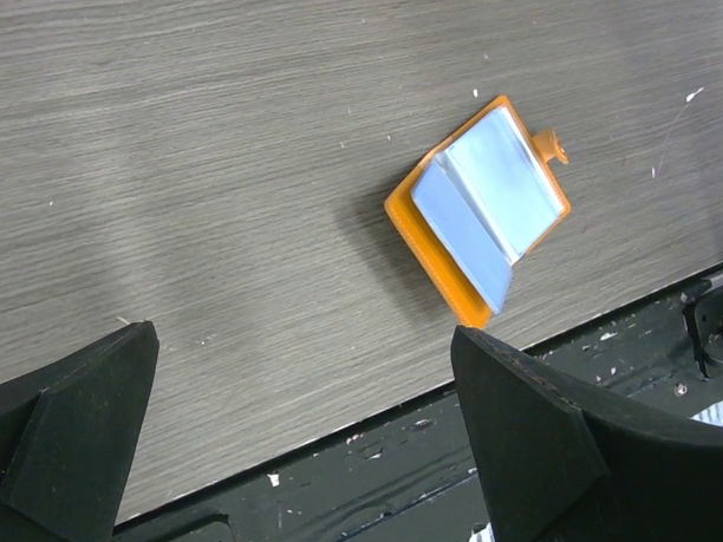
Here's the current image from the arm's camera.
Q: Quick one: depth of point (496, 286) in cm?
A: 33.2 centimeters
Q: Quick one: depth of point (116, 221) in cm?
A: 26.8 centimeters
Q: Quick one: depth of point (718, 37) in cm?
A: 49.1 centimeters
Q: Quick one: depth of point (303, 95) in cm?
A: 31.7 centimeters
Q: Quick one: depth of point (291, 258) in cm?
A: 31.2 centimeters
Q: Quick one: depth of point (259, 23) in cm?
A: 30.5 centimeters
